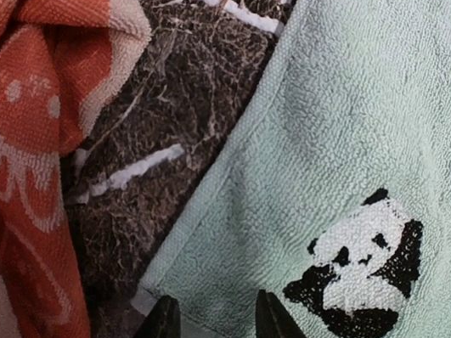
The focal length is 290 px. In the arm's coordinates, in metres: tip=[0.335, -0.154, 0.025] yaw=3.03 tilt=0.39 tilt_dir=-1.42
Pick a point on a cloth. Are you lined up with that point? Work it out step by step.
Cloth: pixel (49, 31)
Where the gripper would land: (220, 294)
Error right in the picture ≈ -0.056 m
Error up in the picture ≈ 0.098 m
Picture right, in the arm's axes = (cos(yaw), sin(yaw)) = (cos(3.03), sin(3.03)) = (-0.994, 0.111)
Picture up, in the arm's axes = (-sin(yaw), cos(yaw)) = (-0.111, -0.994)
Move = error right × picture right + error up × picture up = -0.056 × (-0.994, 0.111) + 0.098 × (-0.111, -0.994) = (0.045, -0.104) m
New position = tip + move = (0.335, -0.154) + (0.045, -0.104) = (0.380, -0.258) m
Length of the move = √(0.045² + (-0.104)²) = 0.113 m
Lined up (within 0.02 m)? 0.113 ≥ 0.02, so no
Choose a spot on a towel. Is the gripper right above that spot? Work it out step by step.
Towel: pixel (341, 202)
Where the gripper would land: (220, 294)
Error right in the picture ≈ 0.042 m
Error up in the picture ≈ 0.037 m
Picture right, in the arm's axes = (cos(yaw), sin(yaw)) = (cos(3.03), sin(3.03)) = (-0.994, 0.111)
Picture up, in the arm's axes = (-sin(yaw), cos(yaw)) = (-0.111, -0.994)
Move = error right × picture right + error up × picture up = 0.042 × (-0.994, 0.111) + 0.037 × (-0.111, -0.994) = (-0.046, -0.032) m
New position = tip + move = (0.335, -0.154) + (-0.046, -0.032) = (0.289, -0.186) m
Length of the move = √((-0.046)² + (-0.032)²) = 0.056 m
Lined up (within 0.02 m)? 0.056 ≥ 0.02, so no
